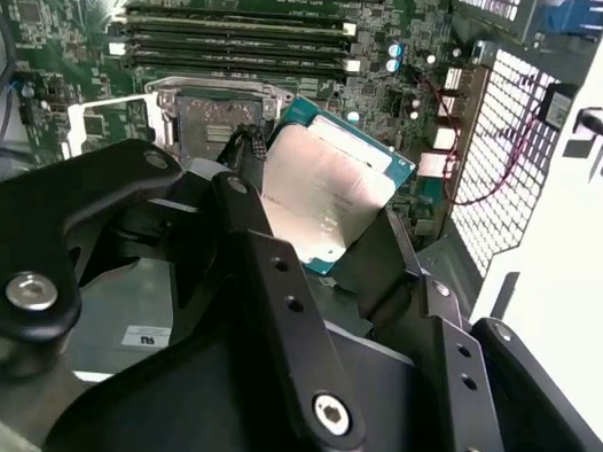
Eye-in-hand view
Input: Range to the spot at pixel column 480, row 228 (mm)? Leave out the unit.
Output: 264
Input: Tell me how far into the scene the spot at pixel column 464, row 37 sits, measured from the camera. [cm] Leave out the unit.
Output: 28.4
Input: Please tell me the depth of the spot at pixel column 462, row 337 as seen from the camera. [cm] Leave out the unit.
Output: 10.2
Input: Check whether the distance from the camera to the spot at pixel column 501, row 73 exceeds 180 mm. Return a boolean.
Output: True
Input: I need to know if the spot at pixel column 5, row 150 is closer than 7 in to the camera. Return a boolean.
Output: False
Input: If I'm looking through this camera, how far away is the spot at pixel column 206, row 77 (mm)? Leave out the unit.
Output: 301
